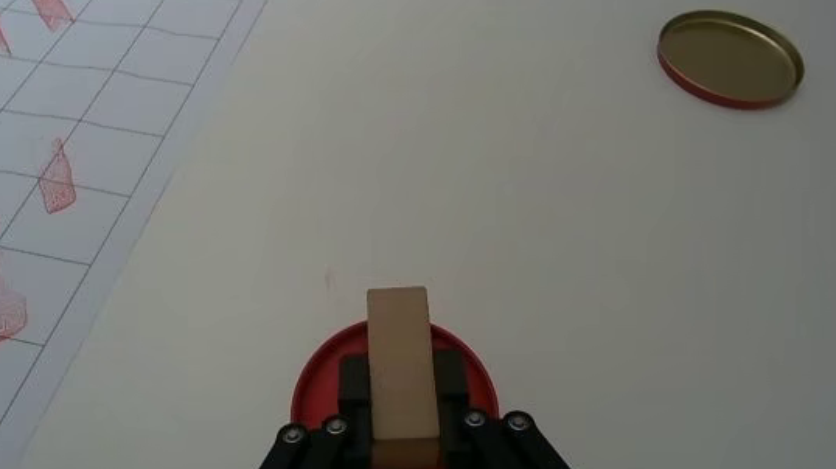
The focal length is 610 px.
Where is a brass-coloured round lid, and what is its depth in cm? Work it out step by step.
Location: (726, 58)
Endpoints: (660, 39), (800, 79)
Size in the image = √((800 − 660)² + (79 − 39)²) = 146 px
Actual size ≈ 6.4 cm
Distance from the camera = focal length × actual size ÷ size in the image = 610 × 6.4 ÷ 146 = 26.7 cm
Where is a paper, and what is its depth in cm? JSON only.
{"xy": [50, 93], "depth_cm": 27.5}
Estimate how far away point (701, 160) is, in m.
0.26
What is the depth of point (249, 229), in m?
0.24
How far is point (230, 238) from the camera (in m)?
0.24
